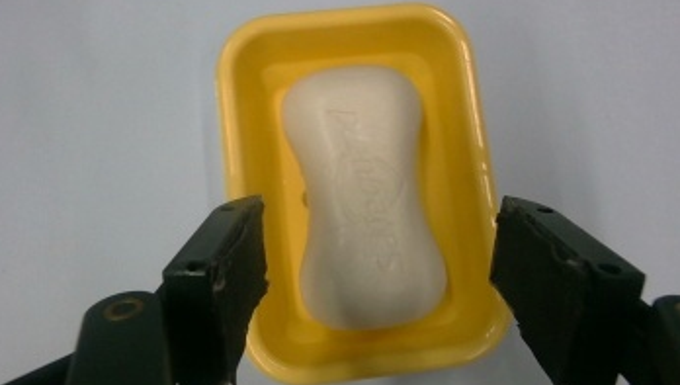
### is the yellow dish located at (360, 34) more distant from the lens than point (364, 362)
yes

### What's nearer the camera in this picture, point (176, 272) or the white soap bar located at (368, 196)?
point (176, 272)

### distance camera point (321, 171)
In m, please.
0.141 meters

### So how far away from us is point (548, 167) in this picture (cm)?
18.7 centimeters

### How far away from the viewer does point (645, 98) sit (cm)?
19.4 centimeters

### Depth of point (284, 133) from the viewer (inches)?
6.1 inches

